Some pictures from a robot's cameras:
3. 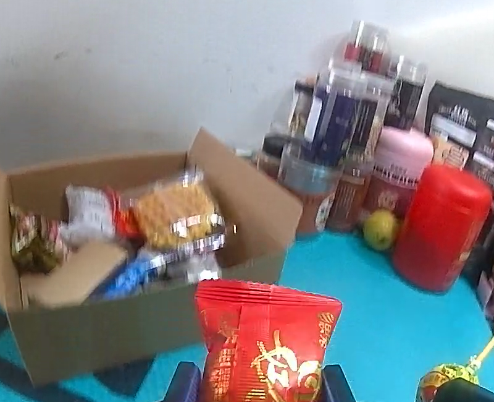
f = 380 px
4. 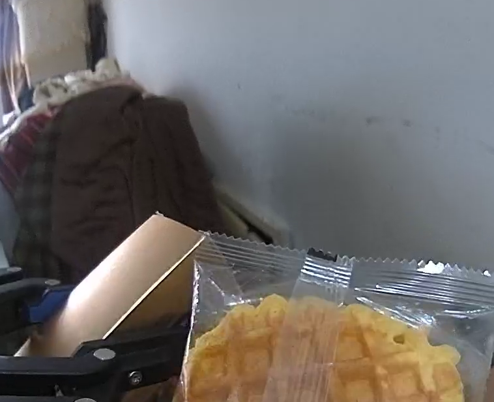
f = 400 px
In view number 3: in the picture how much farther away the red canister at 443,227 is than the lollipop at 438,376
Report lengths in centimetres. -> Around 29.6cm deeper.
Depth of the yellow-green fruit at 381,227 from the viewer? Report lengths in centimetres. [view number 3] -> Around 50.1cm.
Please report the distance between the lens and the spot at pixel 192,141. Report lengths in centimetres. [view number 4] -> Its depth is about 79.7cm.
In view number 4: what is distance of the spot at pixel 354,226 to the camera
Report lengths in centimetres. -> 63.4cm.
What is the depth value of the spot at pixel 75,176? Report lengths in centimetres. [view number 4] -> It's roughly 67.7cm from the lens.
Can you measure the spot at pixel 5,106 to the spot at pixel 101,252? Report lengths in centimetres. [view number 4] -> Just about 284.5cm.
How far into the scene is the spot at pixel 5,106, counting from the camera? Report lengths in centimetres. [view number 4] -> 277.7cm, roughly.
